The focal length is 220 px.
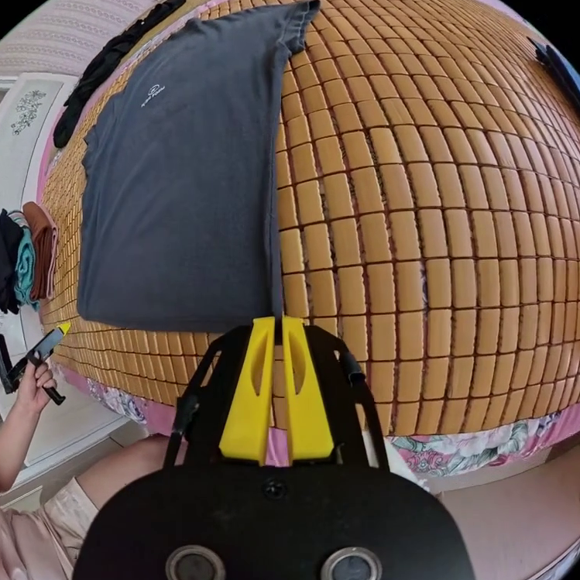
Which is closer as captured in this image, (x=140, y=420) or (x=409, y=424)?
(x=409, y=424)

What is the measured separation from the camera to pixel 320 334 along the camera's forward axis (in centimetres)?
10.1

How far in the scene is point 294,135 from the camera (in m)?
0.157

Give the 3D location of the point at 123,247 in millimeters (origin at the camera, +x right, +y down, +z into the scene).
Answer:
(-212, -62, 228)

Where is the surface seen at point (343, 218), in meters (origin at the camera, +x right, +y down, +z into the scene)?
(0.038, -0.051, 0.149)

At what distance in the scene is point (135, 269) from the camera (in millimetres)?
219

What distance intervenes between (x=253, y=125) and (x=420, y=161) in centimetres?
14.2

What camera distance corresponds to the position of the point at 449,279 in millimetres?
127

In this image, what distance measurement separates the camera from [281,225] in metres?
0.164

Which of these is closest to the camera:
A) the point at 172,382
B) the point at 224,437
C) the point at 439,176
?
the point at 224,437

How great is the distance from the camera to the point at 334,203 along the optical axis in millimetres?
149

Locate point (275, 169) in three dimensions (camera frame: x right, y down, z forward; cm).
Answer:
(-1.1, -9.7, 16.1)

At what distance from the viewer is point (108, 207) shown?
0.795 feet

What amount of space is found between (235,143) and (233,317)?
0.526 ft

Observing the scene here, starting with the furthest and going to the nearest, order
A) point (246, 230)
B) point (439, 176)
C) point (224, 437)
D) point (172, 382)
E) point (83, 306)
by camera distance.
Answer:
point (83, 306), point (172, 382), point (246, 230), point (439, 176), point (224, 437)

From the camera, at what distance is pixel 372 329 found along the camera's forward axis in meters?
0.145

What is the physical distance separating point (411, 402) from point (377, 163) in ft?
0.581

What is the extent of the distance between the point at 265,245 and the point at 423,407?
0.579 feet

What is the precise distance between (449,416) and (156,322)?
0.987 feet

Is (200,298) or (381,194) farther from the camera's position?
(200,298)

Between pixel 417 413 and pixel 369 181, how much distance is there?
0.176 meters

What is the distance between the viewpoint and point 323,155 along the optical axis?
0.490 ft

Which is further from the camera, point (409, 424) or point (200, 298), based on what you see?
point (200, 298)
